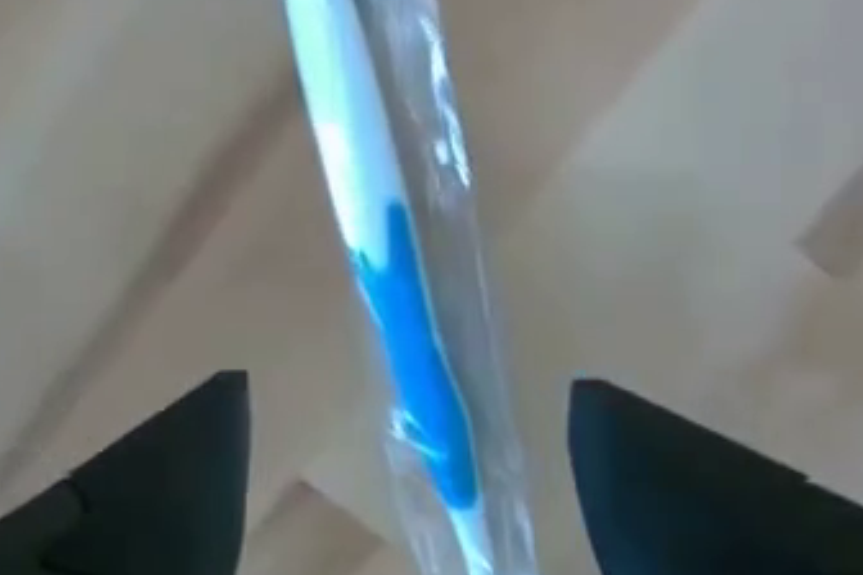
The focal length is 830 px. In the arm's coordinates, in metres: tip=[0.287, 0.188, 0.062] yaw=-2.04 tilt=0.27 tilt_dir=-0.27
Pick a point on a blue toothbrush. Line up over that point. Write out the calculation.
Blue toothbrush: at (368, 232)
Where the gripper would land: (405, 347)
Offset right in the picture ≈ -0.007 m
Offset up in the picture ≈ 0.021 m
Picture right, in the arm's axes = (cos(yaw), sin(yaw)) = (cos(-2.04), sin(-2.04)) = (-0.452, -0.892)
Picture up, in the arm's axes = (-sin(yaw), cos(yaw)) = (0.892, -0.452)
Move = offset right × picture right + offset up × picture up = -0.007 × (-0.452, -0.892) + 0.021 × (0.892, -0.452) = (0.022, -0.003) m
Goal = tip + move = (0.287, 0.188) + (0.022, -0.003) = (0.309, 0.185) m
Length of the move = √(0.022² + (-0.003)²) = 0.022 m
Lined up already (within 0.02 m)? 0.022 ≥ 0.02, so no
